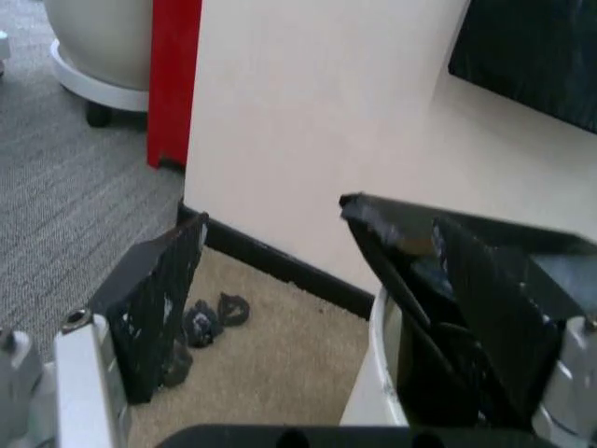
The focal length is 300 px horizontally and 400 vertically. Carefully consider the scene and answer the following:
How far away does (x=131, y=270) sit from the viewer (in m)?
0.087

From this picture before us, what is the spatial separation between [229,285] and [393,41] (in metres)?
0.440

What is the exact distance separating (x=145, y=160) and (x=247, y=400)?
0.582 m

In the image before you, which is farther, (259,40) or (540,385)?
(259,40)

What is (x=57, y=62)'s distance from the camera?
2.609 feet

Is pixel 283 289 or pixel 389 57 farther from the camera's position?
pixel 283 289

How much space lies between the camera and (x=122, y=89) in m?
0.811

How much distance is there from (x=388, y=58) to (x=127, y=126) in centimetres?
76.8

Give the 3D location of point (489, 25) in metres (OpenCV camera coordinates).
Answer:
(0.263, -0.207, 0.413)

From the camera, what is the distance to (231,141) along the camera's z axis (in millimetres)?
575

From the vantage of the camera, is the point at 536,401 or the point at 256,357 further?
the point at 256,357

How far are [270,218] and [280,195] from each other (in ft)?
0.153

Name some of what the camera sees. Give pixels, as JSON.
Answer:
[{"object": "bag", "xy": [409, 271]}]

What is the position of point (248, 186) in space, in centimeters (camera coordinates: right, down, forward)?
(-9.7, -6.0, 60.4)

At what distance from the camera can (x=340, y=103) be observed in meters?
0.517

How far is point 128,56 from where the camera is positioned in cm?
76.8

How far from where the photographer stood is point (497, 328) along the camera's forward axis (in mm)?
91

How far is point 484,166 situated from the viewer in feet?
1.673
